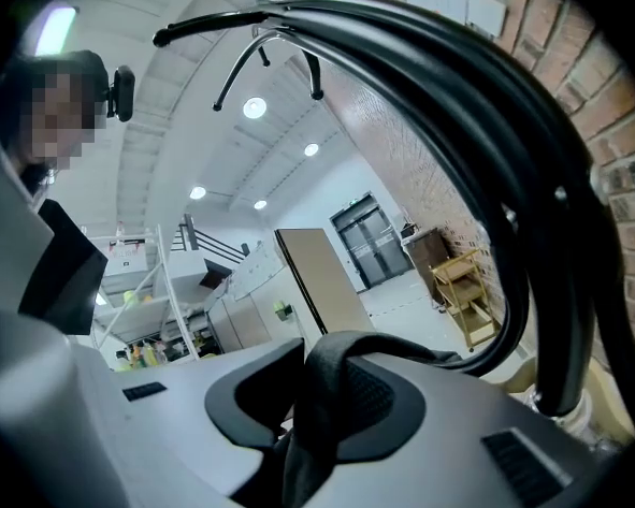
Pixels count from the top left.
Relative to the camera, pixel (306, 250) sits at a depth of 178 centimeters.
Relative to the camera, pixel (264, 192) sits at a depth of 596 centimeters.
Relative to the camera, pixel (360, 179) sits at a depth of 479 centimeters.
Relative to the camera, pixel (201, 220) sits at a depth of 440 centimeters.
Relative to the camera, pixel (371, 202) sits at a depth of 481 centimeters.
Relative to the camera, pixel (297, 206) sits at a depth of 593 centimeters.
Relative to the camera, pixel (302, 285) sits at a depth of 152 centimeters.
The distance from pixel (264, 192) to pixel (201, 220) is 257 centimeters.
